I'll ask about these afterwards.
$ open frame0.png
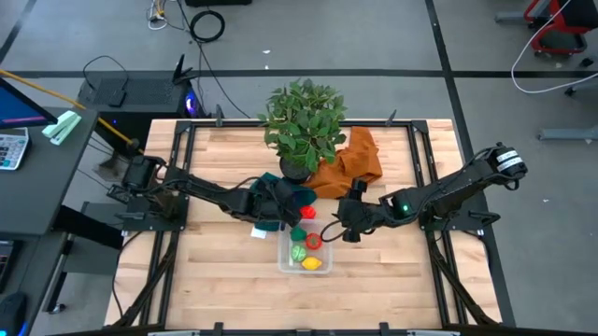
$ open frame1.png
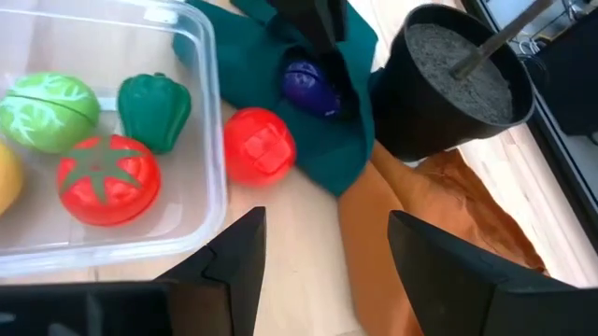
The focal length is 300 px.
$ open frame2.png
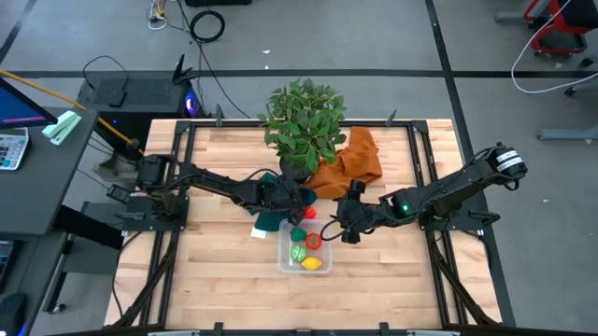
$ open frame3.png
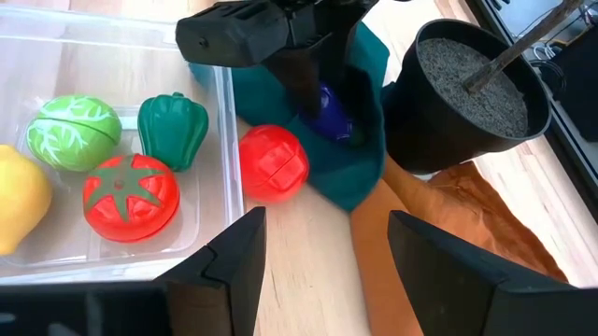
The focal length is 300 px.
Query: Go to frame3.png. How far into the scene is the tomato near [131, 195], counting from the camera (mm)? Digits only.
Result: 172
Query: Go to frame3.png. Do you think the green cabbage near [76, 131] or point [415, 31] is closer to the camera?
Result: green cabbage near [76, 131]
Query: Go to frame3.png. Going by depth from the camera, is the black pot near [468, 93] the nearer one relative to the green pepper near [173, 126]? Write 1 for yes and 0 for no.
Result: 0
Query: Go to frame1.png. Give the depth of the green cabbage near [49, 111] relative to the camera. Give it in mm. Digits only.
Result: 175
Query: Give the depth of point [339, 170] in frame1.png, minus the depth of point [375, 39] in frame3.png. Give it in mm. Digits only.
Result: -101
